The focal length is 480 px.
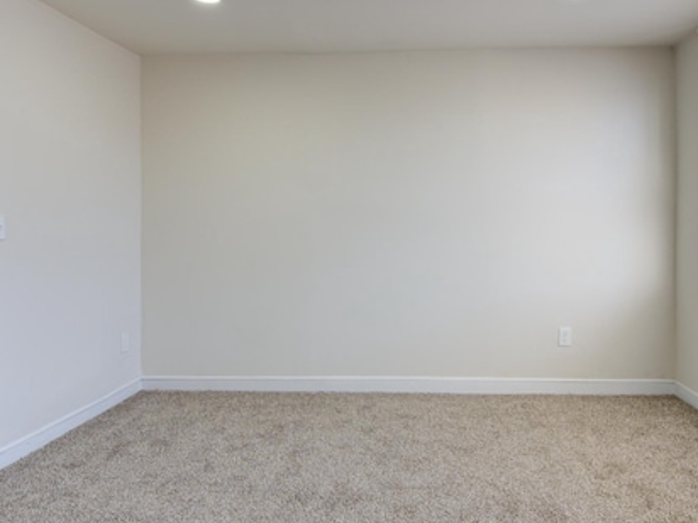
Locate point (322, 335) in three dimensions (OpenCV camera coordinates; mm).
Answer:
(-177, 525, 3442)

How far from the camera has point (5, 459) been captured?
8.07 feet

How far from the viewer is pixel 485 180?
3.25 metres

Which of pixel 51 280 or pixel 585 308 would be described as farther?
pixel 585 308

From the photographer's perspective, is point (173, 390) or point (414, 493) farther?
point (173, 390)

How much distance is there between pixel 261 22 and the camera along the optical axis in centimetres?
283

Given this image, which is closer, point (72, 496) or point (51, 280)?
point (72, 496)

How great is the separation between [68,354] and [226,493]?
139 centimetres

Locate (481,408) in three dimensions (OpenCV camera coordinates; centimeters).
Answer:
(86, 94, 305)

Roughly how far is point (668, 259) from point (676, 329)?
0.48 meters

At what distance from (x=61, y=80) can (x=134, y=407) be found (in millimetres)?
2035

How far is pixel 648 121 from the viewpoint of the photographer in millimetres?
3092

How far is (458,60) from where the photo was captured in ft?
10.6

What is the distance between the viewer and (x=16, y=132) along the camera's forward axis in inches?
97.1

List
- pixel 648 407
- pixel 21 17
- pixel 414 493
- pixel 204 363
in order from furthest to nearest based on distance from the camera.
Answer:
1. pixel 204 363
2. pixel 648 407
3. pixel 21 17
4. pixel 414 493

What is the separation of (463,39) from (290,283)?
2.00m

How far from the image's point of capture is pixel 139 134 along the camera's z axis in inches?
137

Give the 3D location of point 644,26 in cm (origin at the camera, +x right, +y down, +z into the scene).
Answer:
(179, -142, 276)

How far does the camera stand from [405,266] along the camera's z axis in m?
3.35

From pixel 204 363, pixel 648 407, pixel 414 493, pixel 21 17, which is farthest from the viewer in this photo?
pixel 204 363

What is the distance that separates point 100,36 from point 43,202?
1178 millimetres

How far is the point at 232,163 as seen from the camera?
11.2ft

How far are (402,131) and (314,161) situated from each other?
650 mm
